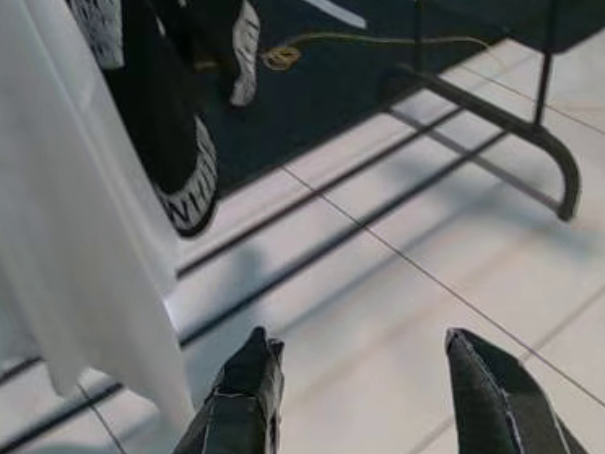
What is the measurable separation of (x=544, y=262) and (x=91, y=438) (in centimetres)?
70.3

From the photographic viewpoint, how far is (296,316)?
984mm

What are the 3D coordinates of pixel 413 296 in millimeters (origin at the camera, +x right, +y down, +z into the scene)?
(168, 105, 981)

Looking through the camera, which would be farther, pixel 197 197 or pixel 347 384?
pixel 347 384

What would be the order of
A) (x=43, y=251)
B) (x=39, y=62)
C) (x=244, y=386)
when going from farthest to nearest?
(x=43, y=251) → (x=39, y=62) → (x=244, y=386)

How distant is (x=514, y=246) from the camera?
1.028 m

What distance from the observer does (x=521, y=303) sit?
0.947 metres

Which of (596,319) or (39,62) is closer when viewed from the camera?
(39,62)

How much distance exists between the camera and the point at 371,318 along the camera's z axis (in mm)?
964

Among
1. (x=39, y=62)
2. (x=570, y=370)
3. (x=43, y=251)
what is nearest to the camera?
(x=39, y=62)

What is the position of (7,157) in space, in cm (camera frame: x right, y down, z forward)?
(-21.3, -5.0, 47.8)

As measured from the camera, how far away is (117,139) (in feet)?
1.714

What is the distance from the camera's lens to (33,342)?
1.990ft

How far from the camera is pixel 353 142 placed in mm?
1262

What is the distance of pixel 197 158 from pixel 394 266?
50.2cm

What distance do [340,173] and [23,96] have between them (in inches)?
31.13

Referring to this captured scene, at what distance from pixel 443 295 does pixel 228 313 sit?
324 mm

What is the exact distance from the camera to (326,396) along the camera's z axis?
87.8cm

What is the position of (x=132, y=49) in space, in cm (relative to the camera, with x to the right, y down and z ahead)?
(-13.1, -13.6, 51.1)

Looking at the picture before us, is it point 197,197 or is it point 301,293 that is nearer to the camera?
point 197,197

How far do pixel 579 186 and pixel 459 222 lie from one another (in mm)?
194

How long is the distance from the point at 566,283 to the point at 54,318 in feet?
2.367

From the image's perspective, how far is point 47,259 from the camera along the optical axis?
54.0 centimetres
